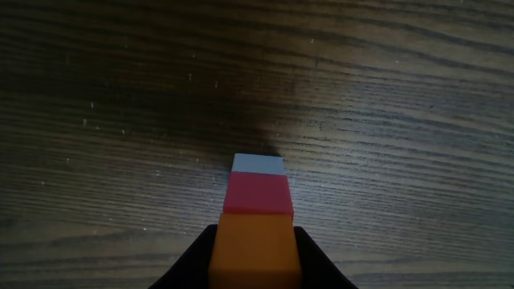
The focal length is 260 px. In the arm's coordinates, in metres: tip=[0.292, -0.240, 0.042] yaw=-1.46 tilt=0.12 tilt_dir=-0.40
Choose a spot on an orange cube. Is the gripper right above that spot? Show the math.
Orange cube: at (256, 257)
Going straight down, the gripper lands at: (252, 175)
Gap right in the image ≈ 0.001 m
Gap up in the image ≈ 0.013 m, ignoring height (the point only appears below the landing spot because of the viewpoint)
Image right, in the arm's axes = (cos(yaw), sin(yaw)) = (cos(-1.46), sin(-1.46)) = (0.111, -0.994)
Image up, in the arm's axes = (-sin(yaw), cos(yaw)) = (0.994, 0.111)
Move = gap right × image right + gap up × image up = 0.001 × (0.111, -0.994) + 0.013 × (0.994, 0.111) = (0.013, 0.000) m
New position = tip + move = (0.292, -0.240) + (0.013, 0.000) = (0.305, -0.240) m
Length of the move = √(0.013² + 0.000²) = 0.013 m
Lined up (within 0.02 m)? 0.013 < 0.02, so yes
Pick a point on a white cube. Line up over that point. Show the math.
White cube: at (259, 164)
Going straight down, the gripper lands at: (252, 175)
Gap right in the image ≈ 0.003 m
Gap up in the image ≈ 0.012 m
Image right, in the arm's axes = (cos(yaw), sin(yaw)) = (cos(-1.46), sin(-1.46)) = (0.111, -0.994)
Image up, in the arm's axes = (-sin(yaw), cos(yaw)) = (0.994, 0.111)
Move = gap right × image right + gap up × image up = 0.003 × (0.111, -0.994) + 0.012 × (0.994, 0.111) = (0.012, -0.002) m
New position = tip + move = (0.292, -0.240) + (0.012, -0.002) = (0.304, -0.242) m
Length of the move = √(0.012² + (-0.002)²) = 0.012 m
Lined up already (within 0.02 m)? 0.012 < 0.02, so yes
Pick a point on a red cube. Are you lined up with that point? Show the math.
Red cube: at (257, 193)
Going straight down, the gripper lands at: (252, 175)
Gap right in the image ≈ 0.003 m
Gap up in the image ≈ 0.016 m, ignoring height (the point only appears below the landing spot because of the viewpoint)
Image right, in the arm's axes = (cos(yaw), sin(yaw)) = (cos(-1.46), sin(-1.46)) = (0.111, -0.994)
Image up, in the arm's axes = (-sin(yaw), cos(yaw)) = (0.994, 0.111)
Move = gap right × image right + gap up × image up = 0.003 × (0.111, -0.994) + 0.016 × (0.994, 0.111) = (0.016, -0.001) m
New position = tip + move = (0.292, -0.240) + (0.016, -0.001) = (0.308, -0.241) m
Length of the move = √(0.016² + (-0.001)²) = 0.016 m
Lined up (within 0.02 m)? 0.016 < 0.02, so yes
